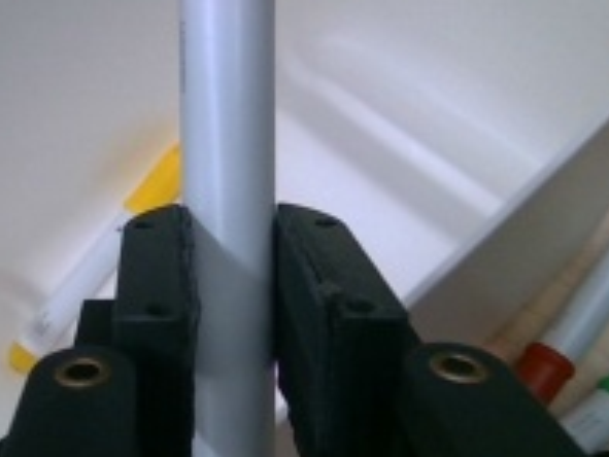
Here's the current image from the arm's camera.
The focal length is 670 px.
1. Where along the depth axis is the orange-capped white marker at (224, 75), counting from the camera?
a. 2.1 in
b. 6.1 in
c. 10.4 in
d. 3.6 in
d.
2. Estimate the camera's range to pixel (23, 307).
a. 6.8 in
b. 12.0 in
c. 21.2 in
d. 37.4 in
b.
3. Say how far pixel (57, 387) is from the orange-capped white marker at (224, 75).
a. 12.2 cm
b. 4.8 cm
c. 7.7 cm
b.
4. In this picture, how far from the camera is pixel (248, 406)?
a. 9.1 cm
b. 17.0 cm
a.
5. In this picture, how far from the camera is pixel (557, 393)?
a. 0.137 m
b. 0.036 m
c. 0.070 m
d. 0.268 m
d.
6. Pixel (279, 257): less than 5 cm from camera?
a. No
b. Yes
a.
